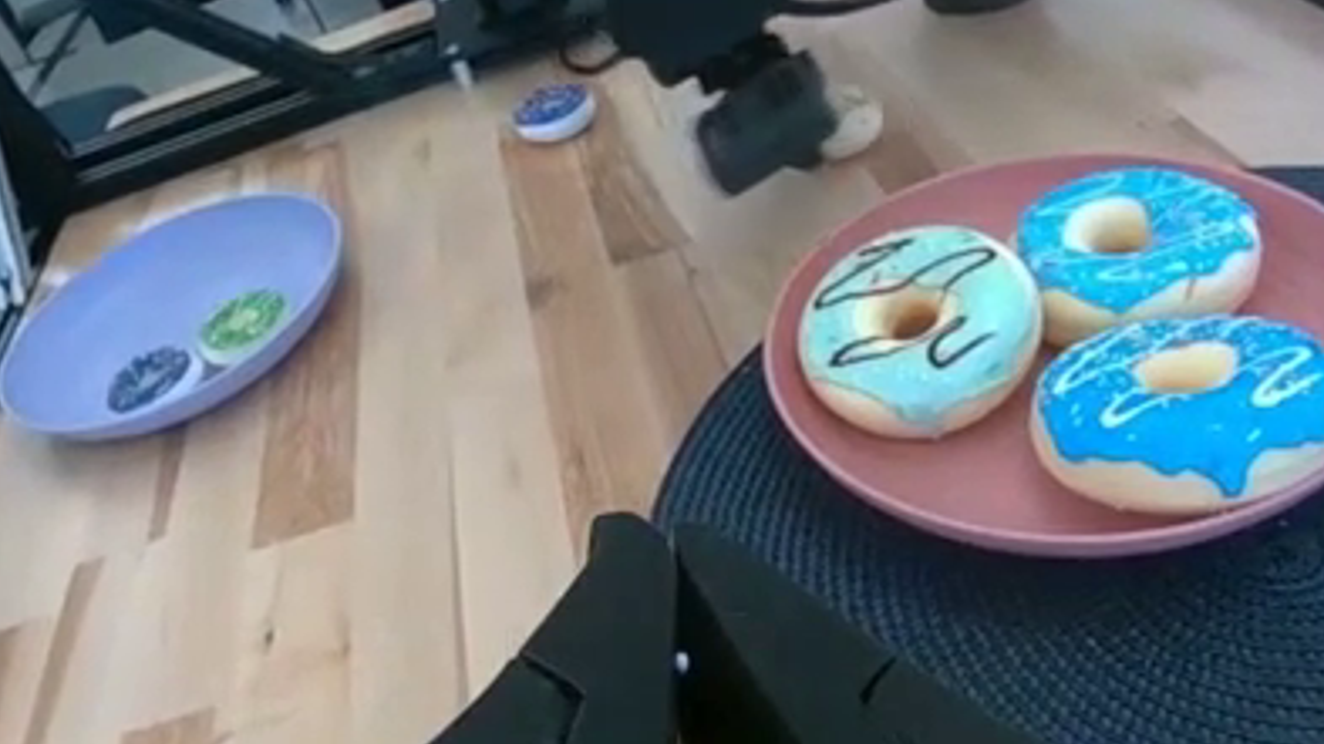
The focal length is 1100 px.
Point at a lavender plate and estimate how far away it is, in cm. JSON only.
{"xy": [106, 372], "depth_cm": 57.7}
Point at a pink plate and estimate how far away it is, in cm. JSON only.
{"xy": [968, 486], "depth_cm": 34.5}
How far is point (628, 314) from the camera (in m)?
0.488
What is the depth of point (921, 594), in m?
0.330
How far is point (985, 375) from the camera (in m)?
0.352
